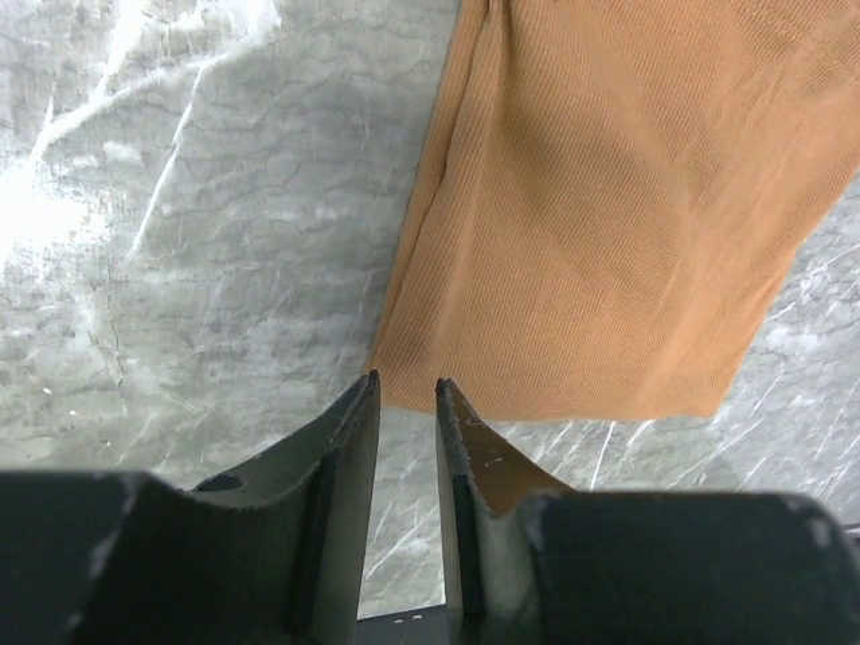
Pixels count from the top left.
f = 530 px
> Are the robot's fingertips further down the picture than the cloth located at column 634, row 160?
yes
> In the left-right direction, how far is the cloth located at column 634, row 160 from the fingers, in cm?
right: 7.8 centimeters
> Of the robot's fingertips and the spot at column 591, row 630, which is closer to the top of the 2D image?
the robot's fingertips
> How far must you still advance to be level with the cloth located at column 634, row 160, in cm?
8.2 centimeters
